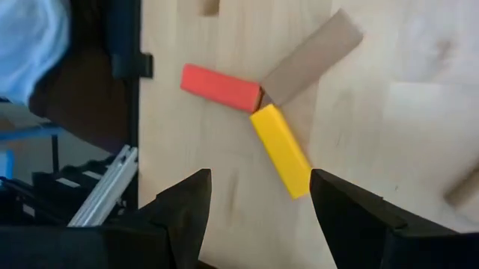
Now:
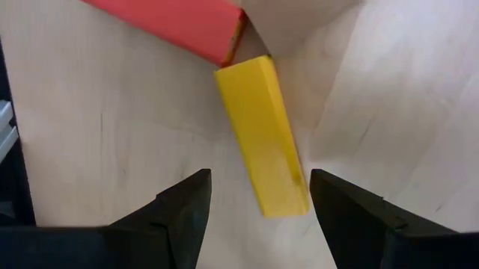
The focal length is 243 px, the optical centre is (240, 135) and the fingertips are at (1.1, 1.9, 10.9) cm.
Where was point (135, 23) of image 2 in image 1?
[209, 98]
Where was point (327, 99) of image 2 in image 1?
[312, 126]
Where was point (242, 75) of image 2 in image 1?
[263, 116]
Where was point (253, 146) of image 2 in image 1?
[278, 156]
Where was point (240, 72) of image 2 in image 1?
[261, 115]
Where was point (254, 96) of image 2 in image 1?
[271, 126]
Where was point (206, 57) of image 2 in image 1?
[243, 110]
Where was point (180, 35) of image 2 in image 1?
[230, 100]
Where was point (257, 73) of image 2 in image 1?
[269, 114]
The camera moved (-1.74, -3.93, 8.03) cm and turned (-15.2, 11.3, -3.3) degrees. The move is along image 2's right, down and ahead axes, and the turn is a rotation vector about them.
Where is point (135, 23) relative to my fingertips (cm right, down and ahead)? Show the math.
In image 1: (209, 98)
Lens distortion: small
With the camera's turn undone = (209, 98) rotated by (15.2, -11.3, 3.3) degrees = (158, 20)
Parallax in x = 158 − 135 = 23 px
Pixels from centre = 158 − 240 = -82 px
Depth = (focal length × move right − pixels from centre × move ahead) ÷ parallax = (243 × (-1.74) − (-82) × 8.03) ÷ 23 = (-422.82 − (-658.46)) ÷ 23 = 235.64 ÷ 23 = 10.2 cm
Right of the camera = (x − centre x) × depth ÷ focal length = (135 − 240) × 10.2 ÷ 243 = -4.4 cm
Down from the camera = (y − centre y) × depth ÷ focal length = (23 − 135) × 10.2 ÷ 243 = -4.7 cm
From the fingertips = (right, down, depth) − fingertips = (-4.4, -4.7, 10.2) − (1.1, 1.9, 10.9) = (-5.5, -6.6, -0.7) cm
Would the fingertips close on that exact spot? no
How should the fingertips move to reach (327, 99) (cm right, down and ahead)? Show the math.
In image 1: (312, 126)
Lens distortion: small
With the camera's turn undone = (312, 126) rotated by (15.2, -11.3, 3.3) degrees = (266, 64)
Parallax in x = 266 − 327 = -61 px
Pixels from centre = 266 − 240 = 26 px
Depth = (focal length × move right − pixels from centre × move ahead) ÷ parallax = (243 × (-1.74) − 26 × 8.03) ÷ (-61) = (-422.82 − 208.78) ÷ (-61) = -631.6 ÷ (-61) = 10.4 cm
Right of the camera = (x − centre x) × depth ÷ focal length = (327 − 240) × 10.4 ÷ 243 = 3.7 cm
Down from the camera = (y − centre y) × depth ÷ focal length = (99 − 135) × 10.4 ÷ 243 = -1.5 cm
From the fingertips = (right, down, depth) − fingertips = (3.7, -1.5, 10.4) − (1.1, 1.9, 10.9) = (2.6, -3.4, -0.5) cm
Would the fingertips close on that exact spot? no
